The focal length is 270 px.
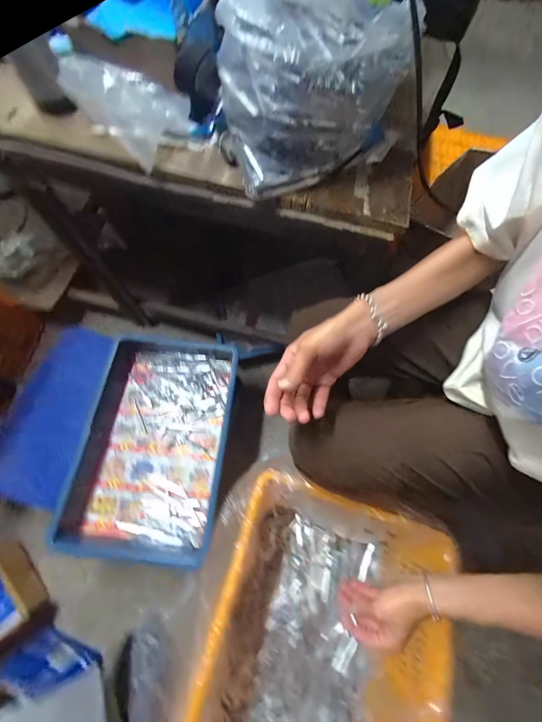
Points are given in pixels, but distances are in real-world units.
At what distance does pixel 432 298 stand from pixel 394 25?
0.267 m

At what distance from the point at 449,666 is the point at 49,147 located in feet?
2.971

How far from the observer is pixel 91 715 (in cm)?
55.4

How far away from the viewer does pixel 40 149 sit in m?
0.354

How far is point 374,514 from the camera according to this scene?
1.506 ft

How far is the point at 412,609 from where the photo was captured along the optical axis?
1.155 feet

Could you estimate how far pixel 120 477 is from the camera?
0.576m

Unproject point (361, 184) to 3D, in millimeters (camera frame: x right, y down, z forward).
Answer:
(120, -235, 355)

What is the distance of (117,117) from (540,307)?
52.8cm

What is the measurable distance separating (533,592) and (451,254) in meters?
0.385

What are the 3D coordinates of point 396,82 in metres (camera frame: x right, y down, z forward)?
(0.134, -0.296, 0.284)

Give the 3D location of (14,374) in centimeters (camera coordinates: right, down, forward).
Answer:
(-64.4, 3.3, 67.2)

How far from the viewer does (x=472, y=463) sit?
32.7 cm

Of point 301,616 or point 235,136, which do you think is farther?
point 301,616

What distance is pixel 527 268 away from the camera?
0.911 feet

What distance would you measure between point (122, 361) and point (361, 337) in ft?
1.897

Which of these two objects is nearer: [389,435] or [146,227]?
[389,435]

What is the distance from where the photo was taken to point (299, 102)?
270mm

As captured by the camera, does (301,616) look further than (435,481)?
Yes

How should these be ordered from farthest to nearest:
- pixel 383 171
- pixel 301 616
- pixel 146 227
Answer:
pixel 301 616, pixel 146 227, pixel 383 171

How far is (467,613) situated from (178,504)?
48.4cm

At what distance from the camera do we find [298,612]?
1.760ft

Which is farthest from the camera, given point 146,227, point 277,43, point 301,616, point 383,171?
point 301,616
